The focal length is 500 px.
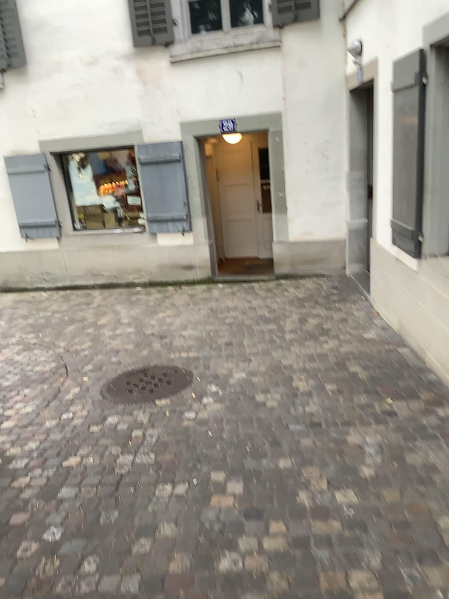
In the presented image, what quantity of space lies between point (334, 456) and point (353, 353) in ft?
4.84

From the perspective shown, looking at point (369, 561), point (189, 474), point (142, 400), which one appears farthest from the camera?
point (142, 400)

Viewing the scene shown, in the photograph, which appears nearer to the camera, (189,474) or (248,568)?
(248,568)

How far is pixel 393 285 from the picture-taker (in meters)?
4.47

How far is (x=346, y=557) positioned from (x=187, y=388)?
1.94 meters

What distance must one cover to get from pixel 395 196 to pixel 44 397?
3.22m

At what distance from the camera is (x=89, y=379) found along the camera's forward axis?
13.5 ft

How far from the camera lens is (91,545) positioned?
2.18 metres

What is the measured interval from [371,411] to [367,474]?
67 centimetres

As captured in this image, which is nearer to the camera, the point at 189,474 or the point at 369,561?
the point at 369,561

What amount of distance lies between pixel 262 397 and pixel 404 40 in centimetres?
287

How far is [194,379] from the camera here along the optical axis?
3.85 m

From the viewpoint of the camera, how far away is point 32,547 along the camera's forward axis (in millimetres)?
2211

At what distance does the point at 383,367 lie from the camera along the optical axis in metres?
3.64

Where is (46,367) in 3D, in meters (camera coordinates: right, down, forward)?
(-1.61, 0.68, 4.52)

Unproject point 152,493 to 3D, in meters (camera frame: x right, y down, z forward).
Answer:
(-0.36, 1.00, 2.49)

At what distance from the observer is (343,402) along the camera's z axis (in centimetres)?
320

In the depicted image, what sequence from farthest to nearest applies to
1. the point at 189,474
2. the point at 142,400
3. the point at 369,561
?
the point at 142,400 → the point at 189,474 → the point at 369,561

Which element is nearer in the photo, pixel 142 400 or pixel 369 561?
pixel 369 561

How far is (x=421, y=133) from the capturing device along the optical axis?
11.5 ft

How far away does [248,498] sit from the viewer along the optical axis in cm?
236

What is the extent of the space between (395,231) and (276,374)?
155 centimetres

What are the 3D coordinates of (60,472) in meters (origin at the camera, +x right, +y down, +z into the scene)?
(-0.91, 1.01, 2.79)
